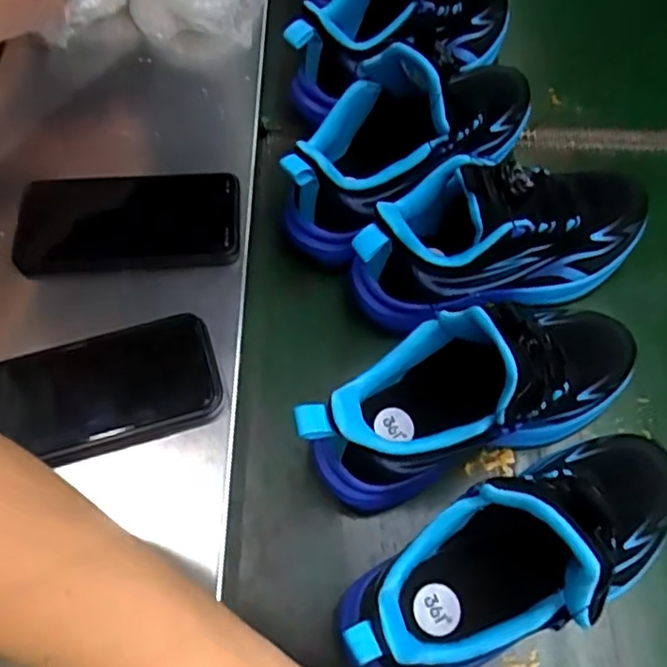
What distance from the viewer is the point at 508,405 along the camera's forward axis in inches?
12.97

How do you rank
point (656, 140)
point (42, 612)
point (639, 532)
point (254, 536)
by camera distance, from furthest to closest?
1. point (656, 140)
2. point (254, 536)
3. point (639, 532)
4. point (42, 612)

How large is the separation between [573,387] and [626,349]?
6.1 centimetres

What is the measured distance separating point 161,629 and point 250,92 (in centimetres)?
46.6

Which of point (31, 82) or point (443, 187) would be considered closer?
point (443, 187)

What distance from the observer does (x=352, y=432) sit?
0.35m

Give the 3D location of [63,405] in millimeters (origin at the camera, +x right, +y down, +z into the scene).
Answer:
(-177, 47, 423)

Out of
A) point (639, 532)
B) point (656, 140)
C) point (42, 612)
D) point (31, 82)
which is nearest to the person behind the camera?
point (42, 612)

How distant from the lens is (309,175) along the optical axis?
426 mm

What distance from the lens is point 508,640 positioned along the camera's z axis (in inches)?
12.27

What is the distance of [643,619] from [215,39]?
575 millimetres

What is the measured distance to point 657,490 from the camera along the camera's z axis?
390mm

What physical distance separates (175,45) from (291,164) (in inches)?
10.97

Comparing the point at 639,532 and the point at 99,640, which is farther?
the point at 639,532

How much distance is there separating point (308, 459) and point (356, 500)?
0.05m

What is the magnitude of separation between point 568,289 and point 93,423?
0.35m

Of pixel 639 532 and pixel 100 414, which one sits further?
pixel 100 414

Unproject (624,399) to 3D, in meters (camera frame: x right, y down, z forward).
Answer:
(0.208, 0.047, 0.464)

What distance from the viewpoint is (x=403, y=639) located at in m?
0.30

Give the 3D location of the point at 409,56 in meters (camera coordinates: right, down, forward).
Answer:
(0.050, -0.183, 0.428)

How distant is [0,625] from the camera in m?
0.23

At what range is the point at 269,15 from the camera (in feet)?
2.00

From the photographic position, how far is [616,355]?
0.43 metres
